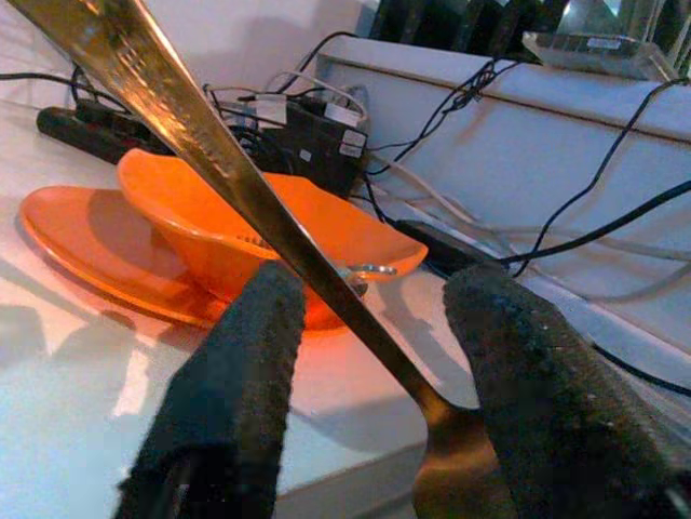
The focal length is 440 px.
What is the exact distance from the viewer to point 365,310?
12.2cm

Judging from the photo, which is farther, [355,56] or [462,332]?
[355,56]

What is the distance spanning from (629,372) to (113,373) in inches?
15.53

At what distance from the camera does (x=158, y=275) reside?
10.32 inches

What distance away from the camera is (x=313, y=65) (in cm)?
73.4

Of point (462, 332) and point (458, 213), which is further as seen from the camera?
point (458, 213)

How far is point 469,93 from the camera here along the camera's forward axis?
0.448 meters

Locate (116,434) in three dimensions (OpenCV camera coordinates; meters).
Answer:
(-0.084, 0.066, 0.158)

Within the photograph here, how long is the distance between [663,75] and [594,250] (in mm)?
156

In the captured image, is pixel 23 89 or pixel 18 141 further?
pixel 23 89

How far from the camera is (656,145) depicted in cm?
36.9

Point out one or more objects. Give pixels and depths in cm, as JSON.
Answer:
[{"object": "orange bowl", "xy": [190, 244], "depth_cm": 20.7}, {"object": "thin brass-coloured utensil", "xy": [204, 142], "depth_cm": 8.8}]

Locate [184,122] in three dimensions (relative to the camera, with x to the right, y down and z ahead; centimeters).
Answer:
(-3.2, -2.6, 8.5)

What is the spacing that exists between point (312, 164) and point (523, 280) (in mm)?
302

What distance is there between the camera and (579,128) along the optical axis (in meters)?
0.419

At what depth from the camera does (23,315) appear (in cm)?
20.0

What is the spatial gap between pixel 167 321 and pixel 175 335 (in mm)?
13

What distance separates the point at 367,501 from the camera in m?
0.200
